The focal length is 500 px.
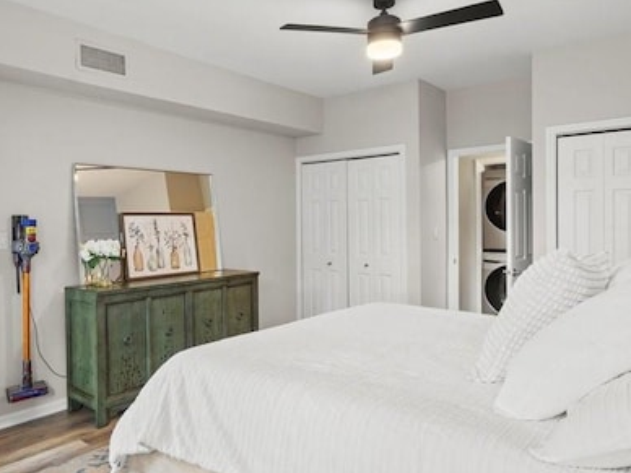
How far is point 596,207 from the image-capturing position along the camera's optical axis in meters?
3.88

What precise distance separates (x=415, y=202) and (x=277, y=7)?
2384mm

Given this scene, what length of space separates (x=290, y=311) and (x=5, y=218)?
3.07 meters

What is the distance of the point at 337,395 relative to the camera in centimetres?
153

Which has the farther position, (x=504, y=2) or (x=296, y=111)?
(x=296, y=111)

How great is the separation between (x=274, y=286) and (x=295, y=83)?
203cm

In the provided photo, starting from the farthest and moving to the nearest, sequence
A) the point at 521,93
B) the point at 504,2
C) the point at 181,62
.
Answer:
the point at 521,93 → the point at 181,62 → the point at 504,2

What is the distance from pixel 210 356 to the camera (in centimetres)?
193

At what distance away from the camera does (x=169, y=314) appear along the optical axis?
3547 millimetres

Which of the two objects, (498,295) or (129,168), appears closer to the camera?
(129,168)

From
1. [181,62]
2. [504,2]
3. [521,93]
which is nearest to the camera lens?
[504,2]

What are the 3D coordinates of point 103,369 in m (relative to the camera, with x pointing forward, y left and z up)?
(3.12, 1.38, -0.86)

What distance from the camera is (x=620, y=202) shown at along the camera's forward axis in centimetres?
381

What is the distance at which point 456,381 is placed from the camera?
172cm

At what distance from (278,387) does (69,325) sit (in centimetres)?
233

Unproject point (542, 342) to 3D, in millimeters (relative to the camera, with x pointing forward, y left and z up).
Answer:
(1478, -612, -288)

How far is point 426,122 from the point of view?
476 cm

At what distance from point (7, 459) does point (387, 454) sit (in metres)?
2.36

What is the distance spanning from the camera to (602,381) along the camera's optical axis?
1.28 m

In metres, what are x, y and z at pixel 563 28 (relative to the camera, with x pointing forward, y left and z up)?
(3.52, -1.62, 1.38)

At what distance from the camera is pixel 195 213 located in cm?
430

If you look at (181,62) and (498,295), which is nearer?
(181,62)

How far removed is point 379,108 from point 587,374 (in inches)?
153
